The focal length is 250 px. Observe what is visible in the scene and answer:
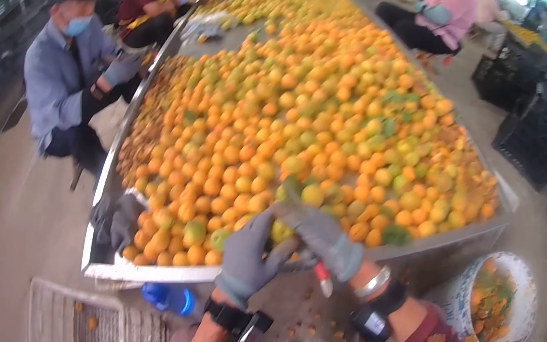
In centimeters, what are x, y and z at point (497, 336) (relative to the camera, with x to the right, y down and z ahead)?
(64.3, 49.5, 38.9)

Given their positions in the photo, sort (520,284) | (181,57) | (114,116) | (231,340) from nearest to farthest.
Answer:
(231,340), (520,284), (181,57), (114,116)

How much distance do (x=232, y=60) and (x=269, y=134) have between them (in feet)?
1.347

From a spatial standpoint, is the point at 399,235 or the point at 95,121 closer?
the point at 399,235

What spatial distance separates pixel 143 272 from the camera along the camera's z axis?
0.410 metres

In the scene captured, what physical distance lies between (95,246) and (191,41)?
1002 millimetres

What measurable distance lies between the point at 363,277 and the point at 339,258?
0.158 feet

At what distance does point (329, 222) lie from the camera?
33.4 cm

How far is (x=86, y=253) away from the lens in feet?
1.429

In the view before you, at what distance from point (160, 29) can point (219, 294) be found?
5.839 feet

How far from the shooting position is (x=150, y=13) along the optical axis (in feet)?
3.675

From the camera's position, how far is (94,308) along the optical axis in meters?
0.733

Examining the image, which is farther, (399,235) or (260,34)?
(260,34)

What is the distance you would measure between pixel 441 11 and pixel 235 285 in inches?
60.80

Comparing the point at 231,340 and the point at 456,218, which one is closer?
the point at 231,340

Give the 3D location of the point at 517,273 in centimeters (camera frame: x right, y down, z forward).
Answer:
(71.7, 30.5, 43.2)

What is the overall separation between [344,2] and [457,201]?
58.39 inches

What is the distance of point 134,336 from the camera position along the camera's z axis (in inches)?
21.08

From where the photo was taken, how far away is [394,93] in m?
0.616

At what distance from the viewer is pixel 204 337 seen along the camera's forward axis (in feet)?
0.927

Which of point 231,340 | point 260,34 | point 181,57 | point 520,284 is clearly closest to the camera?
point 231,340

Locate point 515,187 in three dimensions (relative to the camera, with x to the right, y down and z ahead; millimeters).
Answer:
(1360, 79, 932)

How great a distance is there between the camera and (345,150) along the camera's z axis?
589mm
